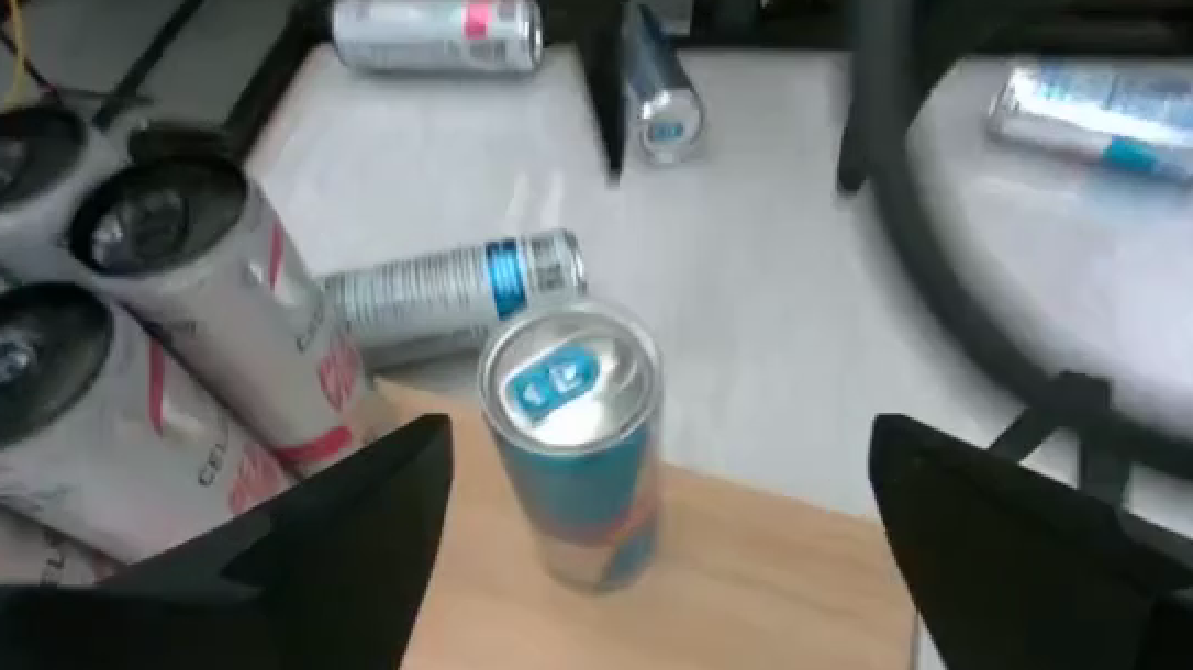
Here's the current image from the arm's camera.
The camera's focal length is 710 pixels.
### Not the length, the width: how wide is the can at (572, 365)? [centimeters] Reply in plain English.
About 4.5 cm, judging by the image.

